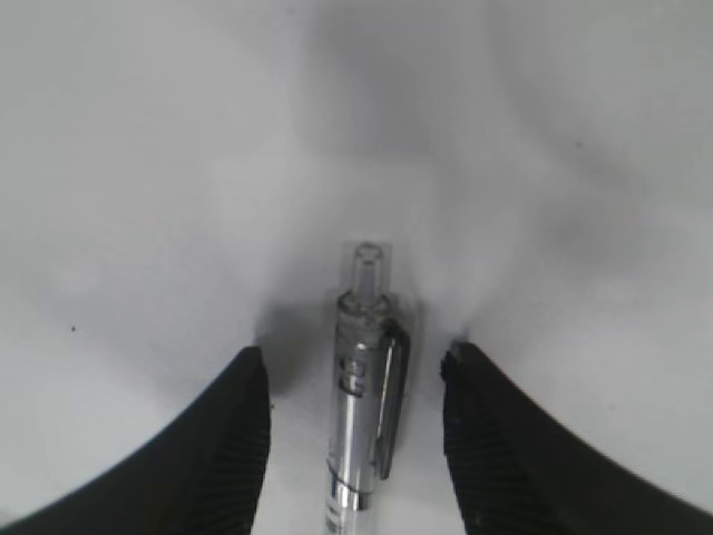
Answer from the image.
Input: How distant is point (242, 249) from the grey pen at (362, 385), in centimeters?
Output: 3.7 cm
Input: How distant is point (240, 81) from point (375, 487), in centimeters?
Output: 9.6 cm
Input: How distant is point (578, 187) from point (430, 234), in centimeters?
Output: 2.9 cm
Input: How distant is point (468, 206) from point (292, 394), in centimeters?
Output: 5.9 cm
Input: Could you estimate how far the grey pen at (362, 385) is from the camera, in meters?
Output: 0.113 m
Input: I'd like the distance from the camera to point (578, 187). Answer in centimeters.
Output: 10.4 cm
